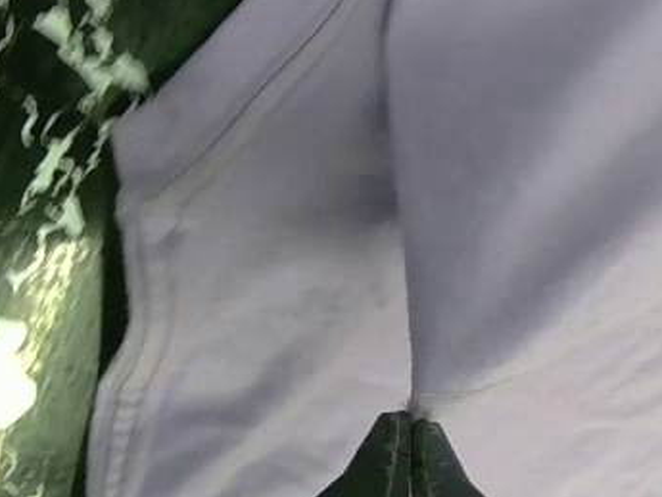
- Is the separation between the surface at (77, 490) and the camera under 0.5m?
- yes
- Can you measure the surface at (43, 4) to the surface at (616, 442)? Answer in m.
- about 0.286m
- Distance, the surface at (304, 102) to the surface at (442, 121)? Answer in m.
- about 0.038m
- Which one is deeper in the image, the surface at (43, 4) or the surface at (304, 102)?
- the surface at (304, 102)
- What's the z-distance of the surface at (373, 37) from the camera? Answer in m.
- about 0.209m
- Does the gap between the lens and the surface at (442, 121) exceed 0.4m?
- no
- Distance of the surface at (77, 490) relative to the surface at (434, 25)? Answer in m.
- about 0.164m
